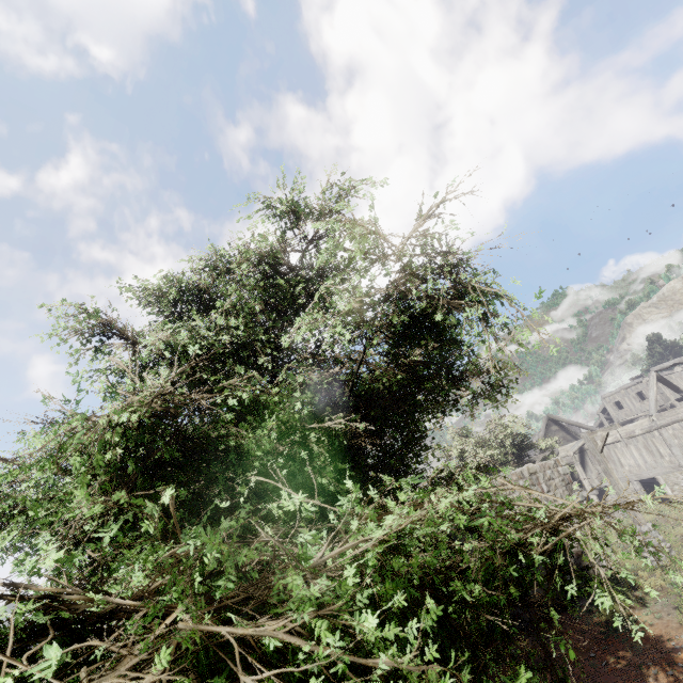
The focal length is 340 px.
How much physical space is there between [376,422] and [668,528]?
18.0 m

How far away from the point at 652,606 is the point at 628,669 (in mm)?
2576

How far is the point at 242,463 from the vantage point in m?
3.78

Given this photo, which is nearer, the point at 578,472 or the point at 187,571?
the point at 187,571

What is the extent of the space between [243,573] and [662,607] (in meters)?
14.4

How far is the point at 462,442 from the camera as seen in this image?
26062mm

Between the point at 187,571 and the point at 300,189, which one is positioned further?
the point at 300,189

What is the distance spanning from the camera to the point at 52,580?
4.98 ft

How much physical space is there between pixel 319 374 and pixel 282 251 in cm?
215

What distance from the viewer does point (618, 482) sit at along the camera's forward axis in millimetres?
13312

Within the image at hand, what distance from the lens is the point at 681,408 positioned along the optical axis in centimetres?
2073

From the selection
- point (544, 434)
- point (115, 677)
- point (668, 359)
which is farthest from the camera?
point (668, 359)

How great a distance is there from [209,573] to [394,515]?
91cm

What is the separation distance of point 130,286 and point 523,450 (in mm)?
25053

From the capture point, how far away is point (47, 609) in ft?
5.01

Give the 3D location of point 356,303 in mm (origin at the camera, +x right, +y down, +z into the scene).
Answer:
(201, -491, 4430)

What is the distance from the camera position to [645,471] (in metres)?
22.2

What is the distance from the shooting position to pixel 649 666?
8266 mm

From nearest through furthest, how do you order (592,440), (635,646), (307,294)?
(307,294) → (635,646) → (592,440)

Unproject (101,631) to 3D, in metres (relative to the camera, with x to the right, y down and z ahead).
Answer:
(-1.18, 1.42, 1.68)

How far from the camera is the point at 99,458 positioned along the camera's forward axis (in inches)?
92.9

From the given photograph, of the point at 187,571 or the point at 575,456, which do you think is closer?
the point at 187,571

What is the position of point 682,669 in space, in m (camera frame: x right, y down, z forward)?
(7.70, 7.41, 7.71)
